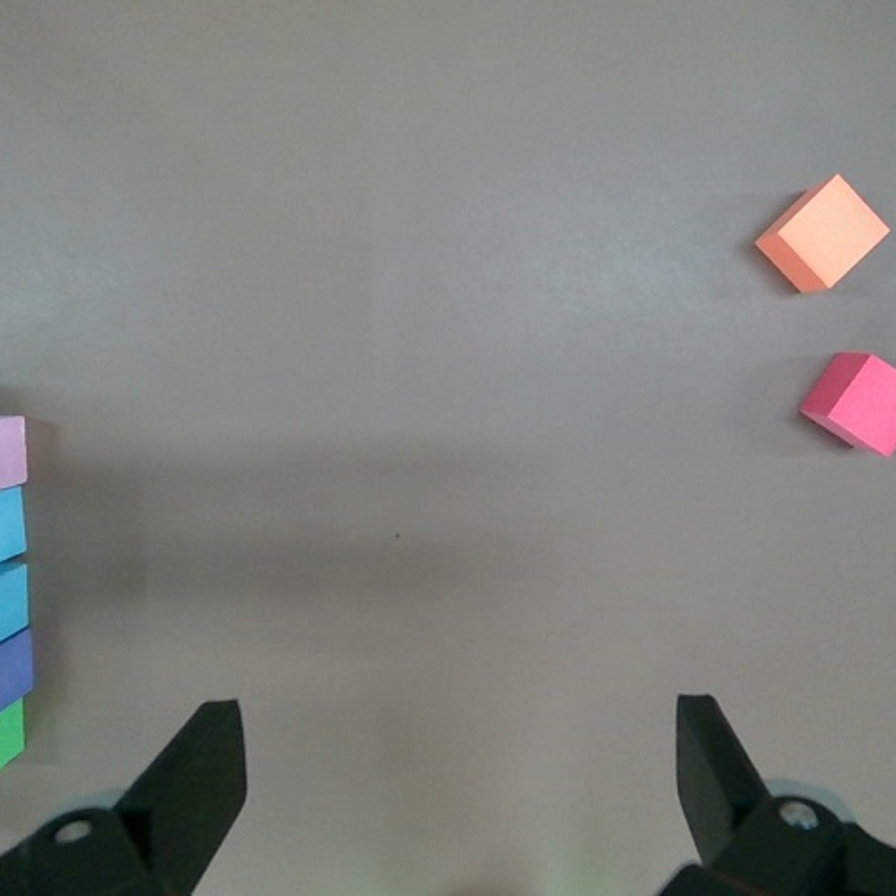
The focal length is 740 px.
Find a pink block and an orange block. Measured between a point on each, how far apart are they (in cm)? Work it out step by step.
Pink block: pixel (860, 401), depth ≈ 57.2 cm
Orange block: pixel (828, 232), depth ≈ 55.2 cm
Gap in the image plane ≈ 13.1 cm
Depth gap = 57.2 - 55.2 = 2.0 cm
Straight-line distance = sqrt(gap in the image plane^2 + depth gap^2) = sqrt(13.1^2 + 2.0^2) = 13.3 cm
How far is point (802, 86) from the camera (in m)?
0.59
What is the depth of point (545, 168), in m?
0.60
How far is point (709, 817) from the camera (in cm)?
12.4
